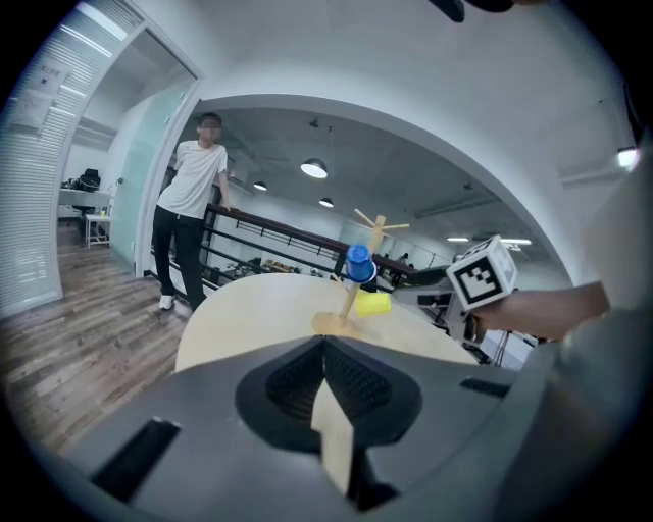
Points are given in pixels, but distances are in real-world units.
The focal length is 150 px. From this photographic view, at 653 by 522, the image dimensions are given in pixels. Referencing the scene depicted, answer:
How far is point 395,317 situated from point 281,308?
0.51 metres

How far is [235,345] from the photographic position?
9.92 inches

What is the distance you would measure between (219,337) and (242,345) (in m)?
0.05

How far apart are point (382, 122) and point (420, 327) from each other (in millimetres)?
1571

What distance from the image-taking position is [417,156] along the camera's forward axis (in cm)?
263.5

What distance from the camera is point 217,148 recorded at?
988mm

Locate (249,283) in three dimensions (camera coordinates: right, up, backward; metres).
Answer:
(-0.275, -0.081, -0.521)

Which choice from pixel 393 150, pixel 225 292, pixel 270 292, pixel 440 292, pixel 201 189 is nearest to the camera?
pixel 440 292

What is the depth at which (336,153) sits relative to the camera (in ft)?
11.64

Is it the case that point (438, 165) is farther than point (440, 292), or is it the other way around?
point (438, 165)

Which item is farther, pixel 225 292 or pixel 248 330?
pixel 225 292

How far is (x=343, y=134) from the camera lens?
2722mm

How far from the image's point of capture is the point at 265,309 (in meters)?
0.41

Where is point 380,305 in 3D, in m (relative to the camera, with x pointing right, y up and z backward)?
(0.137, -0.110, -0.368)

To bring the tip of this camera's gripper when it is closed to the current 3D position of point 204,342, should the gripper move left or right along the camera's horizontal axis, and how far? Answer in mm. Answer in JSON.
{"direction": "left", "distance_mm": 233}

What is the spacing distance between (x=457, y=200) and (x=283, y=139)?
5.12 metres

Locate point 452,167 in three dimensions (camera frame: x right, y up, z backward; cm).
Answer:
(272.3, 202.4, -244.2)

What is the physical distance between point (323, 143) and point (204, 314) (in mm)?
4192

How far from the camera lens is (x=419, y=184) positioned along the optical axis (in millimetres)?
3609

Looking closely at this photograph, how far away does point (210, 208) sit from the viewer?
1163 millimetres

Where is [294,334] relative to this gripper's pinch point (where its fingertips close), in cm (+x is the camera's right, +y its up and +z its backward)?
(-8.4, -12.5, -23.9)

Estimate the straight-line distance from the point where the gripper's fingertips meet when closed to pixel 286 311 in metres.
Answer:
0.37

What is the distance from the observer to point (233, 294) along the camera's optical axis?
0.42 metres

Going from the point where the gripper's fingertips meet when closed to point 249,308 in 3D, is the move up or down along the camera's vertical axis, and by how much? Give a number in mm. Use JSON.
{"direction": "down", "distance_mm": 75}

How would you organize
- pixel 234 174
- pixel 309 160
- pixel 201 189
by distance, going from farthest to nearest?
pixel 234 174
pixel 309 160
pixel 201 189

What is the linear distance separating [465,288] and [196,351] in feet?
1.38

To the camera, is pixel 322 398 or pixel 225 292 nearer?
pixel 322 398
